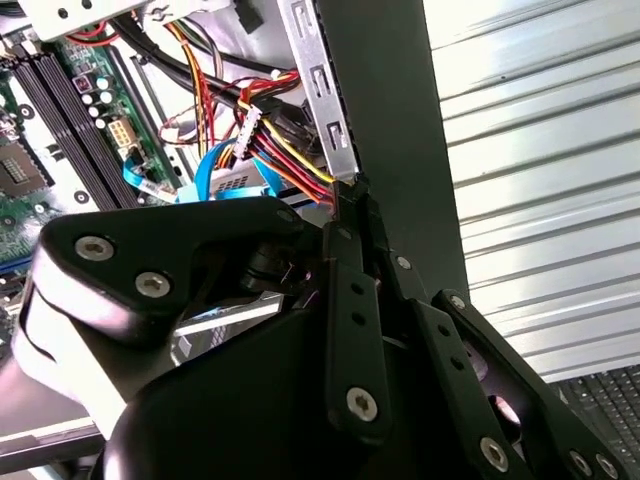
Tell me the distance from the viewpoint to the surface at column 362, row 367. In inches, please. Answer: 2.8
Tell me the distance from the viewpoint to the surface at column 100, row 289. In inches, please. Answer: 2.6
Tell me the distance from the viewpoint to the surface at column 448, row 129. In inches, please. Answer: 13.1
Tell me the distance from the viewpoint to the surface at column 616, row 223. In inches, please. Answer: 14.9
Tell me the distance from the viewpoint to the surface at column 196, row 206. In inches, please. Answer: 3.9
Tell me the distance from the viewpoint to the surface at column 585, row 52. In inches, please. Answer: 11.9
